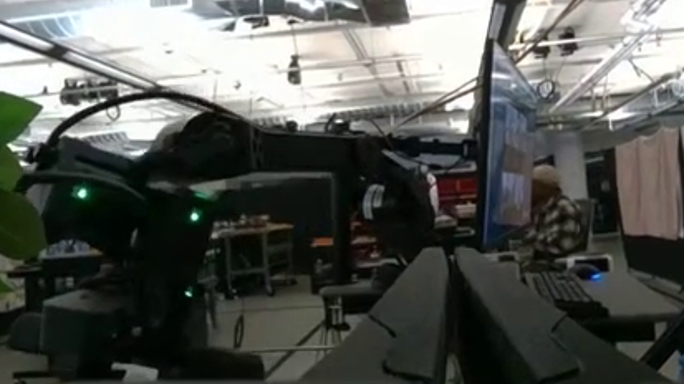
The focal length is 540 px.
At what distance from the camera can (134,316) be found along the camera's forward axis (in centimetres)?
39.5

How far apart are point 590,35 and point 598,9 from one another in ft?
1.312

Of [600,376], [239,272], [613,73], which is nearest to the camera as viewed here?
[600,376]

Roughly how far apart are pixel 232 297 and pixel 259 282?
0.334 meters

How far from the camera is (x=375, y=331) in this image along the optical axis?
0.070 m

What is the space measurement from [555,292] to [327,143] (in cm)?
87.6

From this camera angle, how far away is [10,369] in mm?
4560

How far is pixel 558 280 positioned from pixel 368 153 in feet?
3.213

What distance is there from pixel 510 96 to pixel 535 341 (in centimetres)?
129.1

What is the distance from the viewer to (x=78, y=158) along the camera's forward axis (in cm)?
39.9

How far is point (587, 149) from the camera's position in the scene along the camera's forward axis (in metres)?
5.049

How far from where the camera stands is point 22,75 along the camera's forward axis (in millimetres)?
5092

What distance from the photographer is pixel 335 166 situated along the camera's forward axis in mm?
544

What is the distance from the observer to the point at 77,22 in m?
3.930

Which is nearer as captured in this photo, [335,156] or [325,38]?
[335,156]

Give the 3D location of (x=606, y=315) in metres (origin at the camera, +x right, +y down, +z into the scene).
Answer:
(0.539, 0.251, 1.043)

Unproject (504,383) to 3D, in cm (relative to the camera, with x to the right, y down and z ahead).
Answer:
(2.1, 2.5, 6.8)

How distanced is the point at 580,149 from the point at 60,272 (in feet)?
14.928

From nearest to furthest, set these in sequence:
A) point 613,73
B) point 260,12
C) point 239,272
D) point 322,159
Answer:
point 322,159 → point 260,12 → point 613,73 → point 239,272

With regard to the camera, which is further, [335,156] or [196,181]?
[335,156]

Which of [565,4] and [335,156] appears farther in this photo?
[565,4]

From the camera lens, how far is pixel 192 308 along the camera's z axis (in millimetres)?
432

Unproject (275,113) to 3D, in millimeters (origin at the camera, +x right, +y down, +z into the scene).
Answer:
(-640, -782, 5392)
